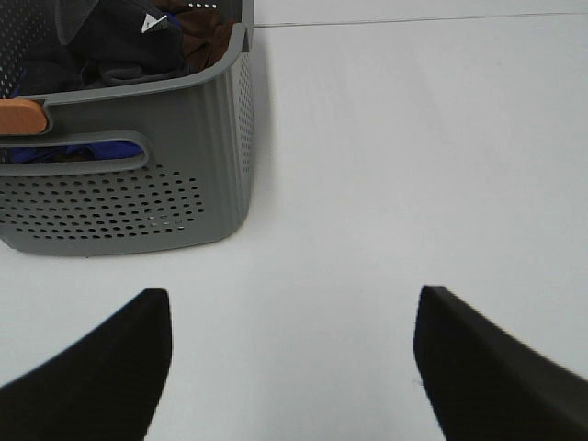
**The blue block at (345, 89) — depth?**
no blue block in view

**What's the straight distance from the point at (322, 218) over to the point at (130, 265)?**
about 18.9 centimetres

